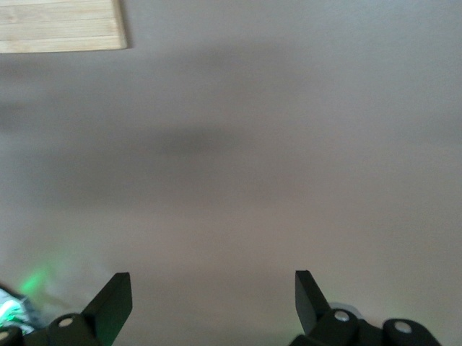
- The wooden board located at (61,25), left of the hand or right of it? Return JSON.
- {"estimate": "left"}
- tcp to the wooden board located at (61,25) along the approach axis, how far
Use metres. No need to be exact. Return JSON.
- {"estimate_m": 0.28}
